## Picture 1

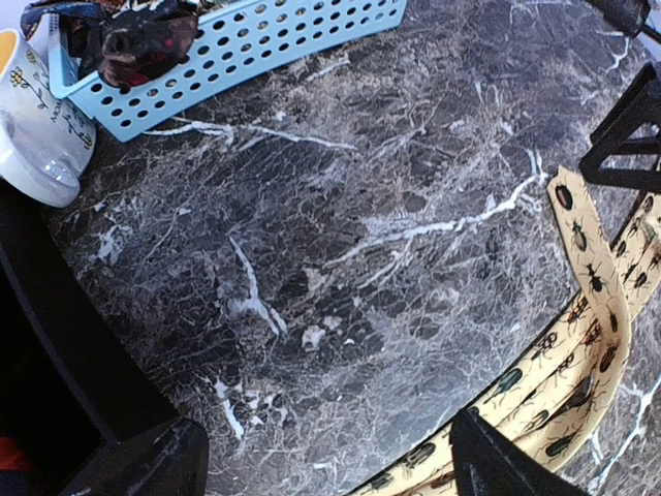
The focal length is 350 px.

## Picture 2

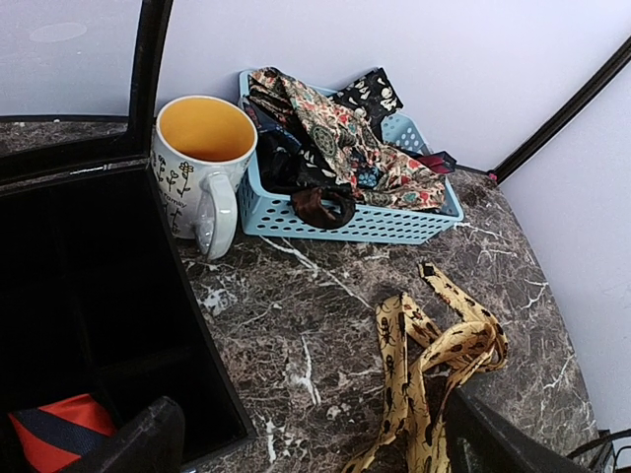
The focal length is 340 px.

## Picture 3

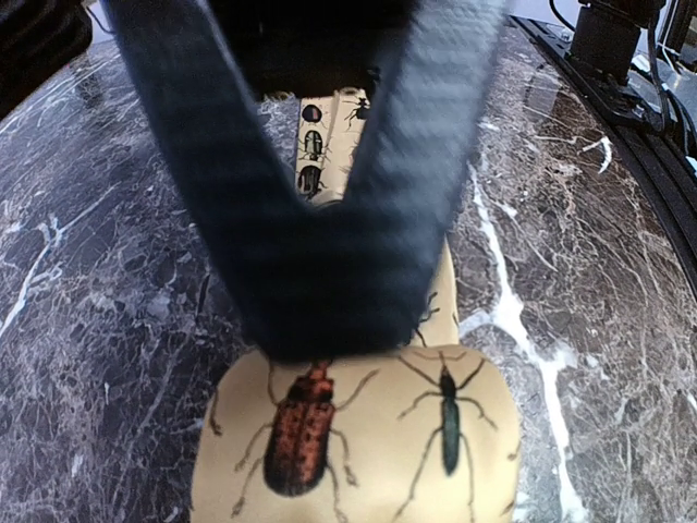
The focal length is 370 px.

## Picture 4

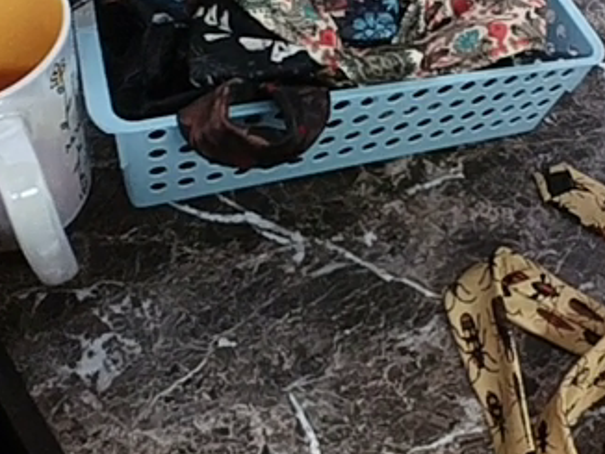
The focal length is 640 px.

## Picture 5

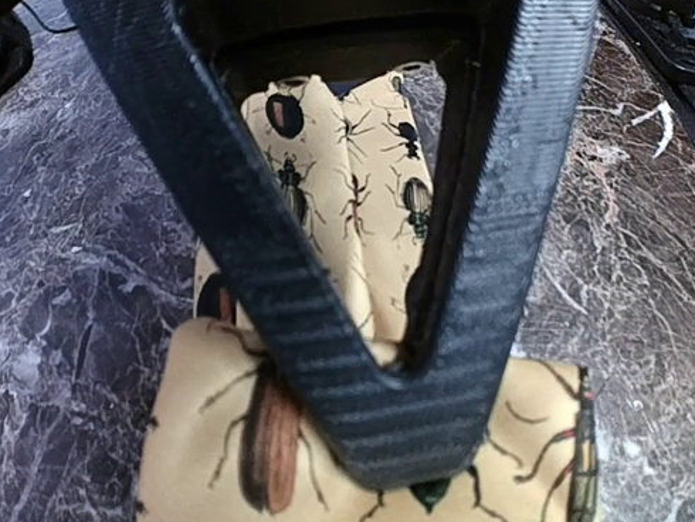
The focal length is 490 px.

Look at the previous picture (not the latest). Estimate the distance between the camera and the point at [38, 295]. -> The camera is separated from the point at [38, 295] by 303 mm.
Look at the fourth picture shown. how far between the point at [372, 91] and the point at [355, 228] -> The point at [372, 91] and the point at [355, 228] sit about 88 mm from each other.
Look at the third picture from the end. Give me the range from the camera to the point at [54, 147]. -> Judging by eye, the point at [54, 147] is 222 mm from the camera.
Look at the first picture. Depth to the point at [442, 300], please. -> Along the camera's viewing axis, the point at [442, 300] is 225 mm out.
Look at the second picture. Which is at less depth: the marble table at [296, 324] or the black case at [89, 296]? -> Of the black case at [89, 296] and the marble table at [296, 324], the one nearer the lens is the black case.
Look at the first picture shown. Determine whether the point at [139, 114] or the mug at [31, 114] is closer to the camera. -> Out of the point at [139, 114] and the mug at [31, 114], closest to the camera is the mug at [31, 114].
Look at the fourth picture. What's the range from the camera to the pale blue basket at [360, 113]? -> Relative to the camera, the pale blue basket at [360, 113] sits at a depth of 316 mm.
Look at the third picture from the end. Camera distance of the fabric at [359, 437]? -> The distance from the camera to the fabric at [359, 437] is 46 mm.
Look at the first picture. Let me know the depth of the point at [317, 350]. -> The point at [317, 350] is at a depth of 216 mm.
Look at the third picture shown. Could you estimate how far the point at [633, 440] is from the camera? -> The distance between the camera and the point at [633, 440] comes out to 92 mm.
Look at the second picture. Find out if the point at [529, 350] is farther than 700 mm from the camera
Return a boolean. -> false
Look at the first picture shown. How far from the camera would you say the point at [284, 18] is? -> Measured from the camera, the point at [284, 18] is 212 mm away.
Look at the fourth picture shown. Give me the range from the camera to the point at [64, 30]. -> The picture puts the point at [64, 30] at a depth of 233 mm.
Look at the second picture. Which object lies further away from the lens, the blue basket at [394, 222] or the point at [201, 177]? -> Between the blue basket at [394, 222] and the point at [201, 177], the greater distance from the camera belongs to the blue basket at [394, 222].
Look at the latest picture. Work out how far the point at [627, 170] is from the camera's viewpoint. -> The distance between the lens and the point at [627, 170] is 169 mm.
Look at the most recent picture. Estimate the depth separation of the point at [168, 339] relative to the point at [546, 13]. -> The point at [168, 339] sits deeper in the scene than the point at [546, 13], by 81 mm.
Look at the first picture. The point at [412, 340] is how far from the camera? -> The z-distance from the camera to the point at [412, 340] is 217 mm.
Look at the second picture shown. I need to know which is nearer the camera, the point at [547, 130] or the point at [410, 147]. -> Comparing the point at [547, 130] with the point at [410, 147], the nearer to the camera is the point at [410, 147].
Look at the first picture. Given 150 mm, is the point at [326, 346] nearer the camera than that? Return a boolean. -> false
